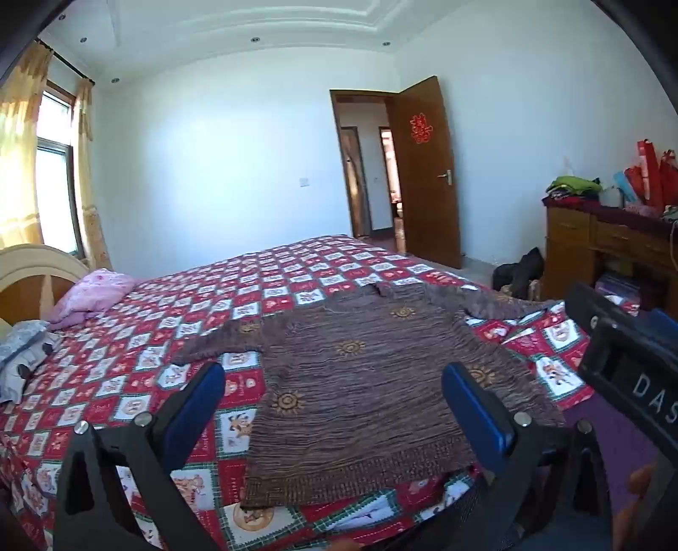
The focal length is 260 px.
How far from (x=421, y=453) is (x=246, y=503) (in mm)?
202

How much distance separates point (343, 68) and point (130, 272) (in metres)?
3.204

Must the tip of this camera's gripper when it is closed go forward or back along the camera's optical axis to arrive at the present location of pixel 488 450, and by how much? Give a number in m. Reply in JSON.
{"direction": "back", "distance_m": 0.071}

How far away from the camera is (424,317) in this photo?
20.47 inches

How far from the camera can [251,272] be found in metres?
1.149

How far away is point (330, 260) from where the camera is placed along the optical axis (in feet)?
3.599

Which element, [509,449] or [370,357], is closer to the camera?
[509,449]

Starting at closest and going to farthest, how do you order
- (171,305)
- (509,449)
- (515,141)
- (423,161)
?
(509,449), (171,305), (515,141), (423,161)

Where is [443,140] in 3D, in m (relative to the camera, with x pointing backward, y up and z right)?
(-2.014, 1.427, 1.075)

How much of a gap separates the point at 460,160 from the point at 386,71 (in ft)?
5.056

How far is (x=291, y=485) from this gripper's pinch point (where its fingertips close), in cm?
21.2

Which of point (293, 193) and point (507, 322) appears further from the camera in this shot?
point (293, 193)

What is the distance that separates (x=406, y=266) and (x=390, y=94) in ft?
8.859

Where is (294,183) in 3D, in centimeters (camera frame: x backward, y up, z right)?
(-242.3, 105.4, -36.9)

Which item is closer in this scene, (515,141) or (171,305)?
(171,305)

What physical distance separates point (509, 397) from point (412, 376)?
15.6 centimetres

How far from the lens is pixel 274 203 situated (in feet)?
7.930

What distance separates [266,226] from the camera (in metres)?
2.451

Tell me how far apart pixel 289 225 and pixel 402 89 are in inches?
85.98

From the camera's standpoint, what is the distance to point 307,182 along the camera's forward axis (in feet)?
8.056

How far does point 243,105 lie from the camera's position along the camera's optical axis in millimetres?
2002

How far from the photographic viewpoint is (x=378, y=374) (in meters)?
0.393

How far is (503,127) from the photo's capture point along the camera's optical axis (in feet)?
4.643

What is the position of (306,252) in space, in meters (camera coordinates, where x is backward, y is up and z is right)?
(-1.313, 0.187, -0.128)

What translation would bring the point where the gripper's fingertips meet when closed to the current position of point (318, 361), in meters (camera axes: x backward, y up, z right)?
(-0.321, -0.093, -0.023)

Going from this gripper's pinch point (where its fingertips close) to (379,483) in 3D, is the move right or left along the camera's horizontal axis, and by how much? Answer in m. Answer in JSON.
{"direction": "right", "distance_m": 0.050}

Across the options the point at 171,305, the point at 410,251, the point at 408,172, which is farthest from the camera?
the point at 410,251
